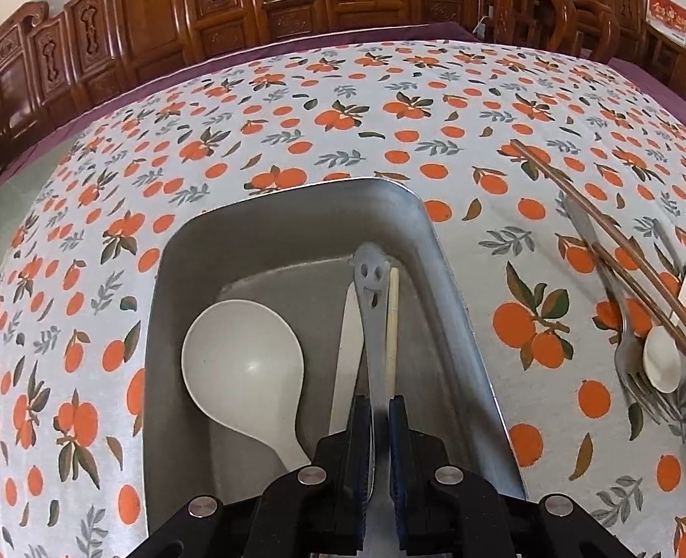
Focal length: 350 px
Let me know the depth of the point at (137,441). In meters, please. I'd estimate 0.152 meters.
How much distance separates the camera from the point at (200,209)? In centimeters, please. About 25.5 centimeters.
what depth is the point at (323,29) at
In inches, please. 36.8 inches.
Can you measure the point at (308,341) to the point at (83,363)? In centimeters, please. They're about 16.2 centimeters apart.
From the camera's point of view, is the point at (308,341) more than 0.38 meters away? nope
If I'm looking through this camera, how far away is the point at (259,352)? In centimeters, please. It's roughly 15.3 centimeters from the lens.
